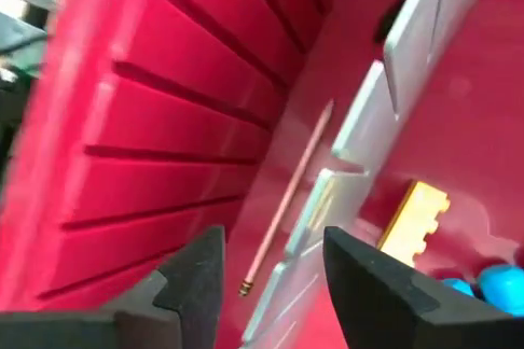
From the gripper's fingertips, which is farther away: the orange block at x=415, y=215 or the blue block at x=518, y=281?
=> The blue block.
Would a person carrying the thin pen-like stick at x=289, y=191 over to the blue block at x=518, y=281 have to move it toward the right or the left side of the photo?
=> Right.
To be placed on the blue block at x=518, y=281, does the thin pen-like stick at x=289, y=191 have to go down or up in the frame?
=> Down.
